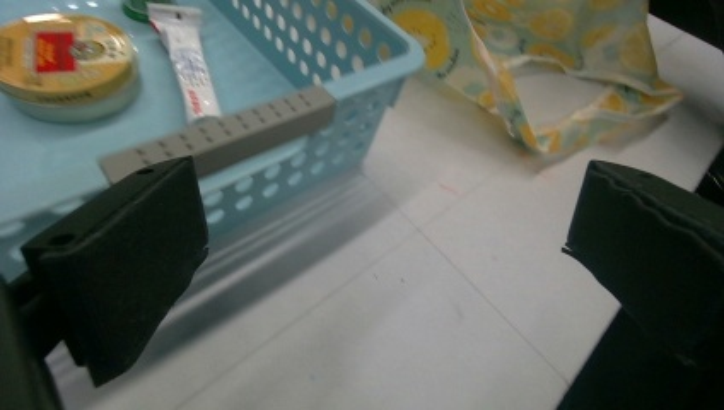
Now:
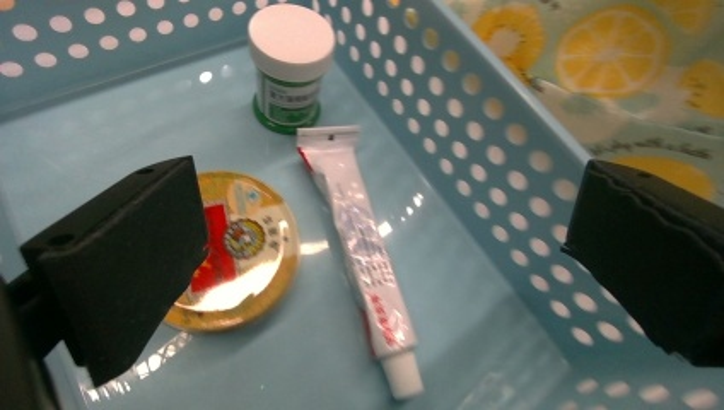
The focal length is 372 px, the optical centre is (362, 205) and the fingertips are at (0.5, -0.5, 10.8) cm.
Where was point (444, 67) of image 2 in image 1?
out of view
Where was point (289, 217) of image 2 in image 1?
[128, 43]
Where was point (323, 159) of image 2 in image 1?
[169, 27]
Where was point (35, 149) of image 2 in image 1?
out of view
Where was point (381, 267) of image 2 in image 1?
[201, 78]
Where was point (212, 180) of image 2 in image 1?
[67, 20]
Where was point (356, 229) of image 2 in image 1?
[185, 59]
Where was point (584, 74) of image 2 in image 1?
out of view
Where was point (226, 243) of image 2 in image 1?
[70, 51]
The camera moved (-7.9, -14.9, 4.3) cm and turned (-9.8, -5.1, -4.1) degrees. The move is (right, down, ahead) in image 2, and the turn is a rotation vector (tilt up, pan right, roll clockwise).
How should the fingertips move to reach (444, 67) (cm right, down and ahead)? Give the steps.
Match in image 1: out of view, so can't triangulate
Depth ≈ 17.1 cm
Right of the camera = (x - centre x) × depth / focal length = (444 - 362) × 17.1 / 372 = 3.8 cm
Down from the camera = (y - centre y) × depth / focal length = (67 - 205) × 17.1 / 372 = -6.3 cm
From the fingertips = (right, down, depth) - fingertips = (3.8, -6.3, 17.1) - (0.5, -0.5, 10.8) = (3.3, -5.8, 6.3) cm
Between the fingers? no
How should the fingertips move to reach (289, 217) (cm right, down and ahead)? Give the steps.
Match in image 1: (128, 43)
Lens distortion: small
With the camera's turn undone = (128, 43) rotated by (9.8, 5.1, 4.1) degrees = (167, -45)
Parallax in y = -45 - 217 = -262 px
Pixels from centre = -45 - 205 = -250 px
Depth = (focal length × move down - pixels from centre × move ahead) / parallax = (372 × (-14.9) - (-250) × 4.3) / (-262) = (-5542.8 - (-1075)) / (-262) = -4467.8 / (-262) = 17.1 cm
Right of the camera = (x - centre x) × depth / focal length = (289 - 362) × 17.1 / 372 = -3.4 cm
Down from the camera = (y - centre y) × depth / focal length = (217 - 205) × 17.1 / 372 = 0.6 cm
From the fingertips = (right, down, depth) - fingertips = (-3.4, 0.6, 17.1) - (0.5, -0.5, 10.8) = (-3.9, 1.1, 6.3) cm
Between the fingers? no
